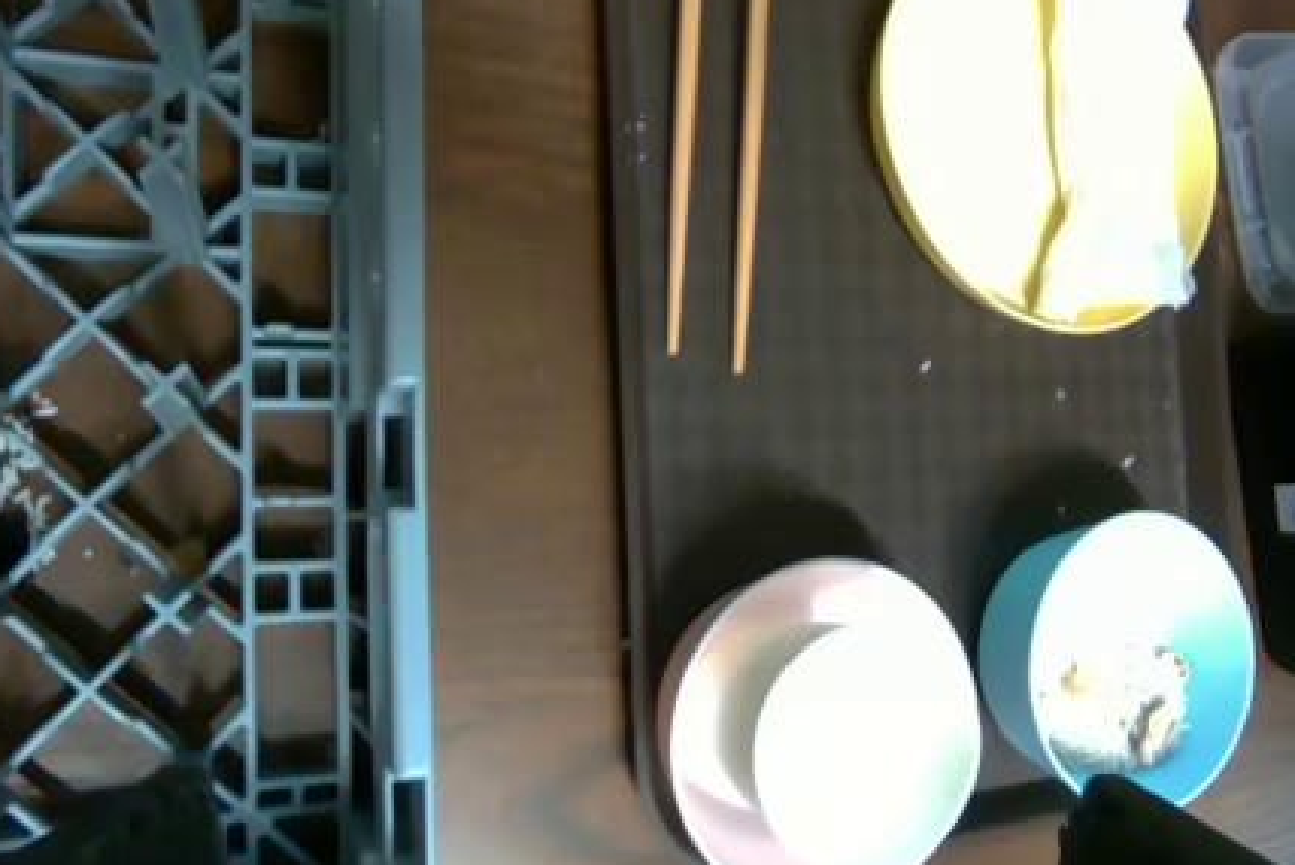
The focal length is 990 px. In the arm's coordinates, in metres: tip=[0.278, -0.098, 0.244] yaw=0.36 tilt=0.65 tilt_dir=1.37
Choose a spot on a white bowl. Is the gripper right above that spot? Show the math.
White bowl: pixel (711, 745)
Spot straight below the gripper: (401, 659)
Offset right in the picture ≈ 0.107 m
Offset up in the picture ≈ -0.036 m
Picture right, in the arm's axes = (cos(yaw), sin(yaw)) = (cos(0.36), sin(0.36)) = (0.936, 0.352)
Picture up, in the arm's axes = (-sin(yaw), cos(yaw)) = (-0.352, 0.936)
Move = offset right · picture right + offset up · picture up = 0.107 · (0.936, 0.352) + (-0.036) · (-0.352, 0.936) = (0.113, 0.004) m
Target = tip + move = (0.278, -0.098) + (0.113, 0.004) = (0.391, -0.094) m
Length of the move = √(0.113² + 0.004²) = 0.113 m
Lined up (within 0.02 m)? 0.113 ≥ 0.02, so no
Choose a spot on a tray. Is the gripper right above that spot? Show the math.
Tray: pixel (887, 444)
Spot straight below the gripper: (401, 659)
Offset right in the picture ≈ 0.207 m
Offset up in the picture ≈ 0.072 m
Picture right, in the arm's axes = (cos(yaw), sin(yaw)) = (cos(0.36), sin(0.36)) = (0.936, 0.352)
Picture up, in the arm's axes = (-sin(yaw), cos(yaw)) = (-0.352, 0.936)
Move = offset right · picture right + offset up · picture up = 0.207 · (0.936, 0.352) + 0.072 · (-0.352, 0.936) = (0.168, 0.140) m
Target = tip + move = (0.278, -0.098) + (0.168, 0.140) = (0.446, 0.042) m
Length of the move = √(0.168² + 0.140²) = 0.219 m
Lined up (within 0.02 m)? 0.219 ≥ 0.02, so no
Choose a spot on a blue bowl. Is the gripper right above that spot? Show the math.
Blue bowl: pixel (1172, 608)
Spot straight below the gripper: (401, 659)
Offset right in the picture ≈ 0.340 m
Offset up in the picture ≈ 0.004 m
Picture right, in the arm's axes = (cos(yaw), sin(yaw)) = (cos(0.36), sin(0.36)) = (0.936, 0.352)
Picture up, in the arm's axes = (-sin(yaw), cos(yaw)) = (-0.352, 0.936)
Move = offset right · picture right + offset up · picture up = 0.340 · (0.936, 0.352) + 0.004 · (-0.352, 0.936) = (0.317, 0.123) m
Target = tip + move = (0.278, -0.098) + (0.317, 0.123) = (0.595, 0.025) m
Length of the move = √(0.317² + 0.123²) = 0.340 m
Lined up (within 0.02 m)? 0.340 ≥ 0.02, so no
